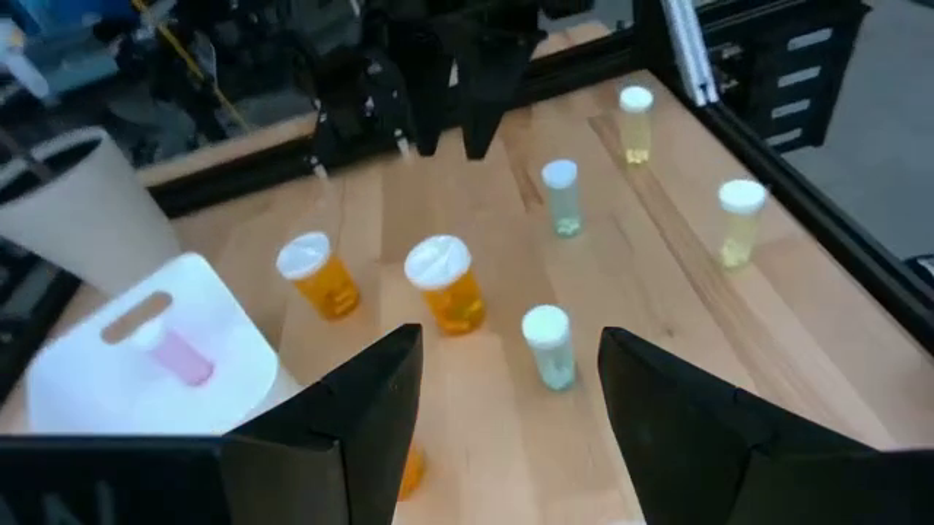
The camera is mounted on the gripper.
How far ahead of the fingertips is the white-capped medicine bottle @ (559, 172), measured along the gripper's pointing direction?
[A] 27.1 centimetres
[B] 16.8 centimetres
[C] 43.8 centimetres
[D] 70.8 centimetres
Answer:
[A]
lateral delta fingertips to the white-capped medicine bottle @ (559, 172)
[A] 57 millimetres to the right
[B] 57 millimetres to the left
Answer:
[A]
